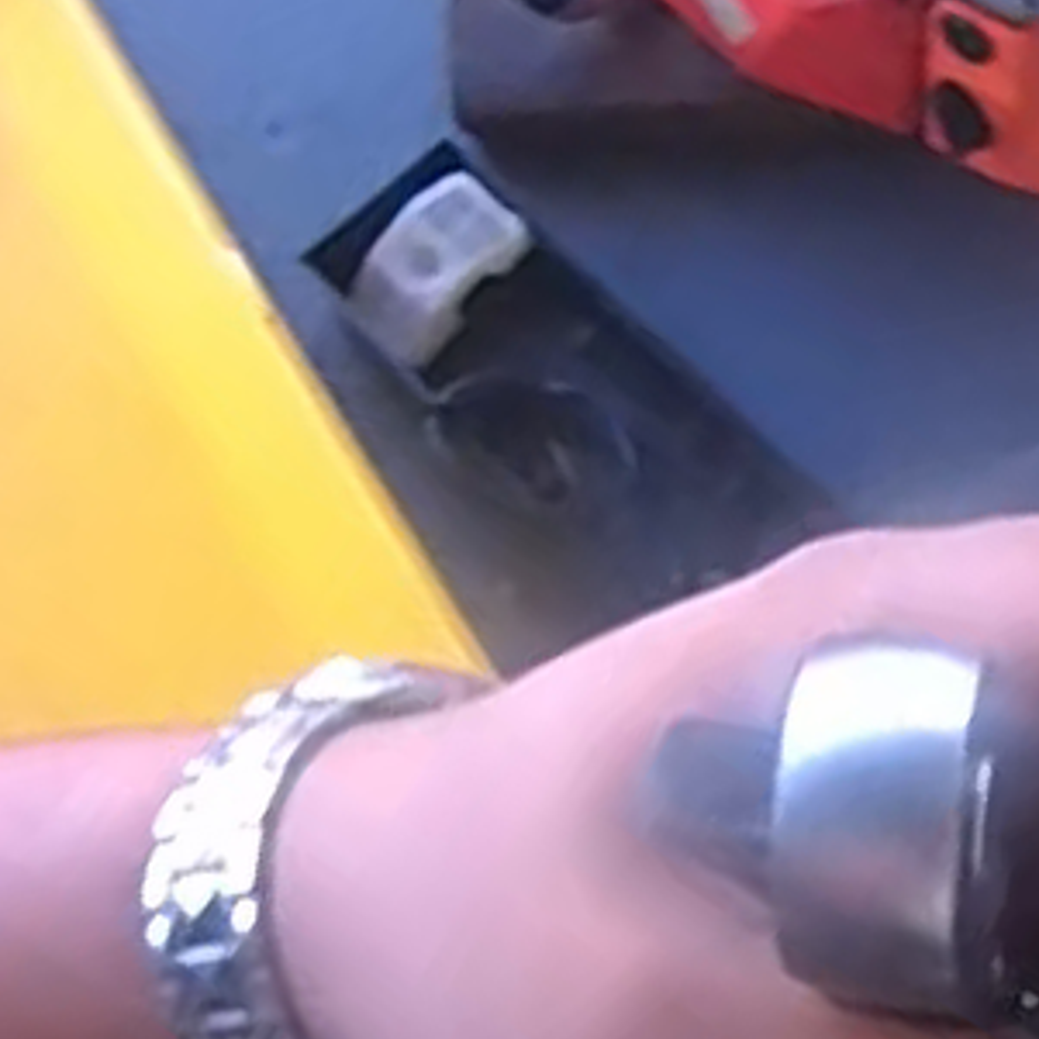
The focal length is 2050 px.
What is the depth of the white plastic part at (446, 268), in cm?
94.9
